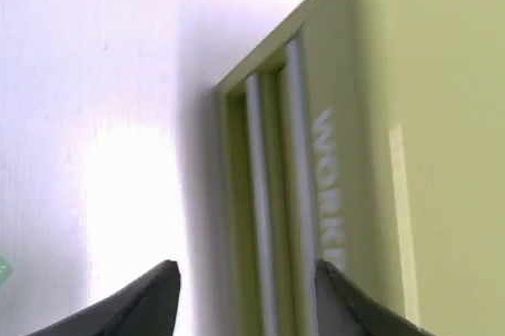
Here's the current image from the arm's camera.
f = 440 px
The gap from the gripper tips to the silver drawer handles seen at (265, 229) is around 180 millimetres.
